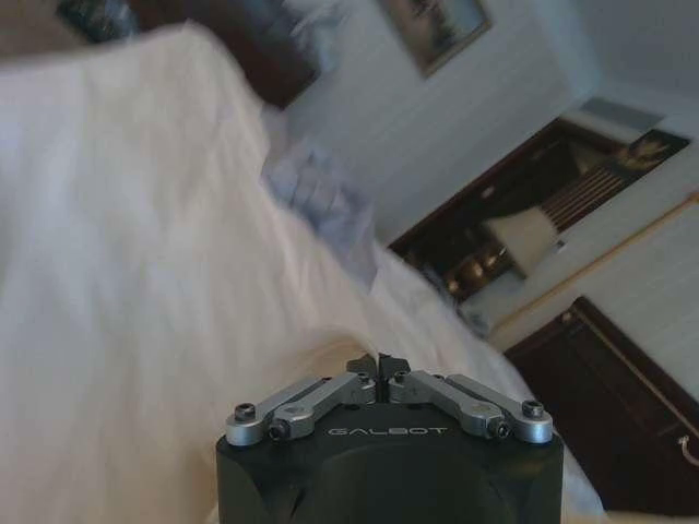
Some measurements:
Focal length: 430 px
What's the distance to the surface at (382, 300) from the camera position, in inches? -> approx. 44.5 in
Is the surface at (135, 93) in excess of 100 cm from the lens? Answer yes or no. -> no
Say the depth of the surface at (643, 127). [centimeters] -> approx. 287.7 cm
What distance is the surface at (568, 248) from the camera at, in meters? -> approx. 2.624 m
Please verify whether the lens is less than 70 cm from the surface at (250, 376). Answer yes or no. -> yes
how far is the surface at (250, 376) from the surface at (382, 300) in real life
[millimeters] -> approx. 733 mm
